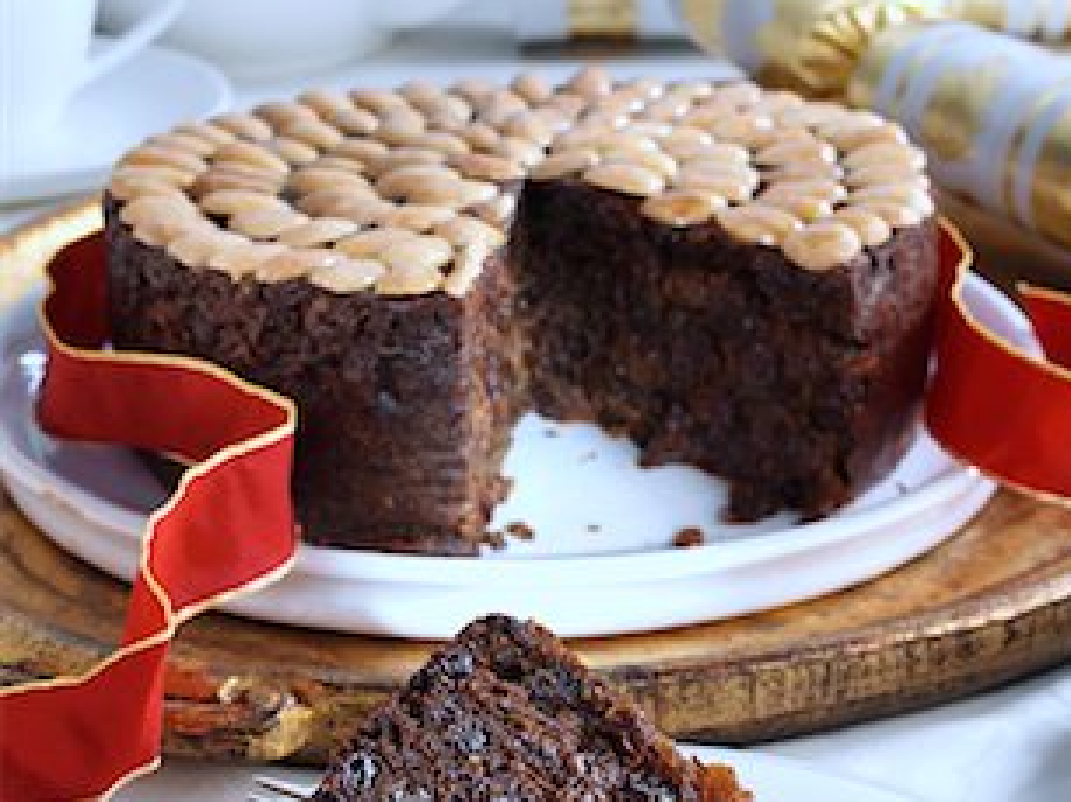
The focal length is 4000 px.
The whole fruit cake @ (x=540, y=288), length end to end?
194 millimetres
Guess how far the whole fruit cake @ (x=540, y=288) is from the lens.
998 millimetres
